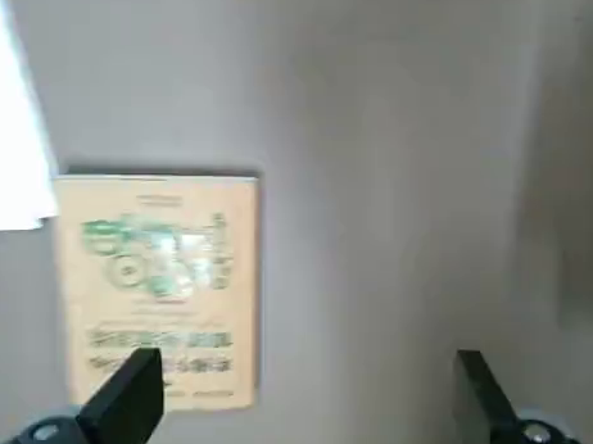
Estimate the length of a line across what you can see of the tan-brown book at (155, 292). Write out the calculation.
Real span ≈ 17.7 cm
Edges: (62, 292), (258, 292)
Span in the image = 258 − 62 = 196 px
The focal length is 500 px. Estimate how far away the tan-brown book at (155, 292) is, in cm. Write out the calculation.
Distance = focal length × real span / span in the image = 500 × 17.7 / 196 = 45.2 cm
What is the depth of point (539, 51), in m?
0.454
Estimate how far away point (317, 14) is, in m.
0.422
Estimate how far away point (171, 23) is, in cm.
41.1
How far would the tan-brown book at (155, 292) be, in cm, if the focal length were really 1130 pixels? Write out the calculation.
Distance = focal length × real span / span in the image = 1130 × 17.7 / 196 = 102.0 cm
